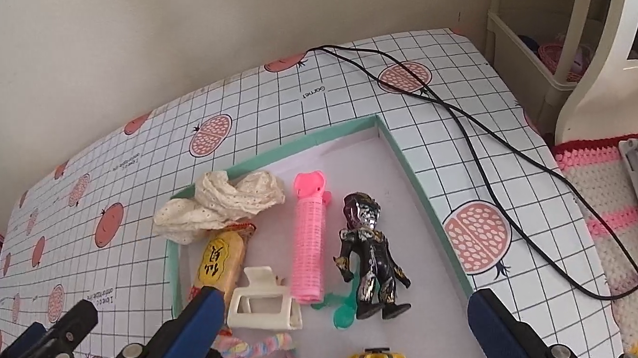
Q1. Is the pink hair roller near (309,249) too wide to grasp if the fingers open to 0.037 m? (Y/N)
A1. N

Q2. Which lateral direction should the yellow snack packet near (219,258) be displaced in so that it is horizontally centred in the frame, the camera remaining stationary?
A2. right

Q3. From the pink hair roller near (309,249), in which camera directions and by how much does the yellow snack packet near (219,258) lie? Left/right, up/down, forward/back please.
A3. left 0.077 m, down 0.012 m, forward 0.014 m

